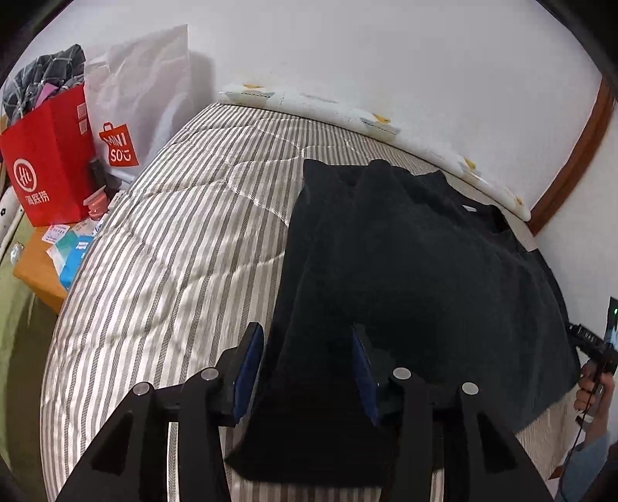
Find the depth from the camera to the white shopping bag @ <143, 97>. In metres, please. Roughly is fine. Looking through the camera, the white shopping bag @ <143, 97> is about 0.23 metres away.
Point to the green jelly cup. I don't see any green jelly cup in this image.
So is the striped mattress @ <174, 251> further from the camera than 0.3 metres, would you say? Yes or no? no
